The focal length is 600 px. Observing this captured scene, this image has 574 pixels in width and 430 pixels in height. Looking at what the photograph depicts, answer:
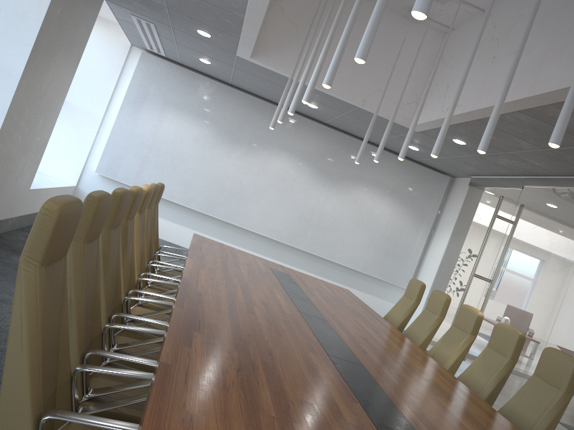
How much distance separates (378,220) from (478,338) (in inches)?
143

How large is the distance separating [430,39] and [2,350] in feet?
23.7

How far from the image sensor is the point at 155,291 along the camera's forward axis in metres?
5.90

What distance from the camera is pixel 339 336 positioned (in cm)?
459

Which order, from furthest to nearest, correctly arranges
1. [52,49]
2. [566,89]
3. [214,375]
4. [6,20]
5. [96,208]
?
[52,49] > [6,20] > [566,89] > [96,208] > [214,375]

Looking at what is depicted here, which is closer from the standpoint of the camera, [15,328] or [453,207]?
[15,328]

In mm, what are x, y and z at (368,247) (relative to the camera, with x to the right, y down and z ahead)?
(1664, 669, 12110)

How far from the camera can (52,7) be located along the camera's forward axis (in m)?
6.65

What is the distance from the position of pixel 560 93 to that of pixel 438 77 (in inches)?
136

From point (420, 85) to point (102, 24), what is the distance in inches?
245

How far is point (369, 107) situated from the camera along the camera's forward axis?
8.88m

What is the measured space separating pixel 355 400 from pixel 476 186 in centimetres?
881

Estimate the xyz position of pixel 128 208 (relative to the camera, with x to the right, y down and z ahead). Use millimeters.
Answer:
(-1215, -47, 4612)

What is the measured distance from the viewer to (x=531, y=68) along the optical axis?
5778 mm

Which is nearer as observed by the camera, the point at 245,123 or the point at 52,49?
the point at 52,49

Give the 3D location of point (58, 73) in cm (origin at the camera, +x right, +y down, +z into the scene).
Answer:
(-295, -183, 776)

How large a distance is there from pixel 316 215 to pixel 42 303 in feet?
32.0

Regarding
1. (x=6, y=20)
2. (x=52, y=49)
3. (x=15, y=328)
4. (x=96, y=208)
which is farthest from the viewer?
(x=52, y=49)

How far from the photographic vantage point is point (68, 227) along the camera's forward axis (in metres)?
2.39

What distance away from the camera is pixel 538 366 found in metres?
4.69

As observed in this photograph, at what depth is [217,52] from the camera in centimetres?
917

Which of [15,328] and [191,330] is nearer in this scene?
[15,328]

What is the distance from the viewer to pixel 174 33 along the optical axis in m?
9.00
